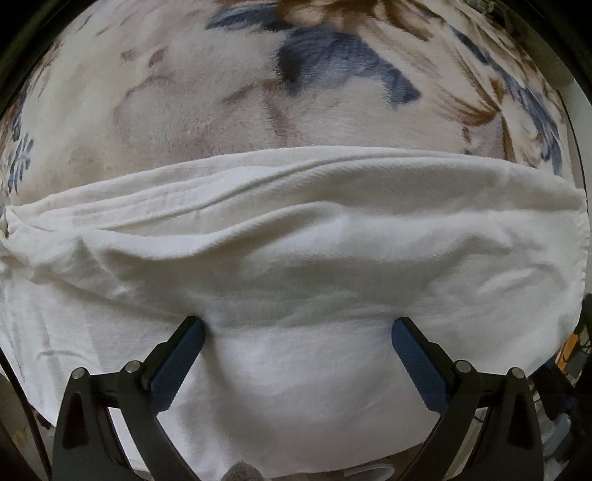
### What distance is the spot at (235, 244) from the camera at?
The z-distance from the camera to the spot at (235, 244) is 0.088 metres.

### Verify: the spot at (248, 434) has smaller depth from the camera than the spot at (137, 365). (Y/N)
N.

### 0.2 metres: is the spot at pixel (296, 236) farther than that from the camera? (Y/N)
N.

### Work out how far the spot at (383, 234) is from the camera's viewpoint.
Seen from the camera, the spot at (383, 234) lies at a depth of 0.089 metres.

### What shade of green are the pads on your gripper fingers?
They aren't green; they're dark blue.

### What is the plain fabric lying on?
The plain white fabric is lying on a floral-patterned blanket or cover.

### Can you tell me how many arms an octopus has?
Eight arms.

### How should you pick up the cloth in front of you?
Pinch a raised fold between your fingers and lift slowly so it doesn't snag.

